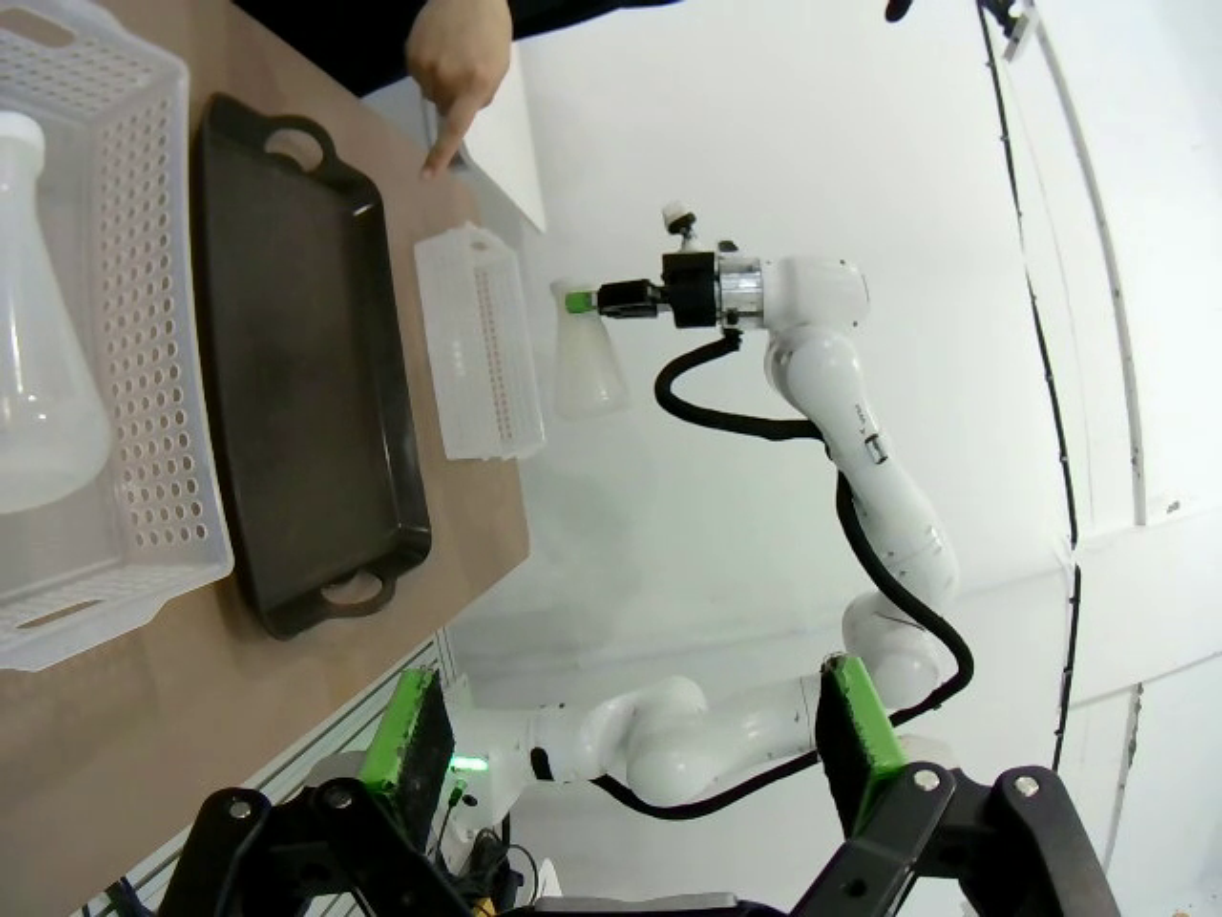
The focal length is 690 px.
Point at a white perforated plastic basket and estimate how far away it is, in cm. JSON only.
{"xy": [472, 297], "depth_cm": 76.2}
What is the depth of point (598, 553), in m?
1.878
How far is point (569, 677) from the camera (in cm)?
199.4
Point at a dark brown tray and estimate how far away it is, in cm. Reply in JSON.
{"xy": [298, 319], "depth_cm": 52.2}
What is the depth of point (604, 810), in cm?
191.8
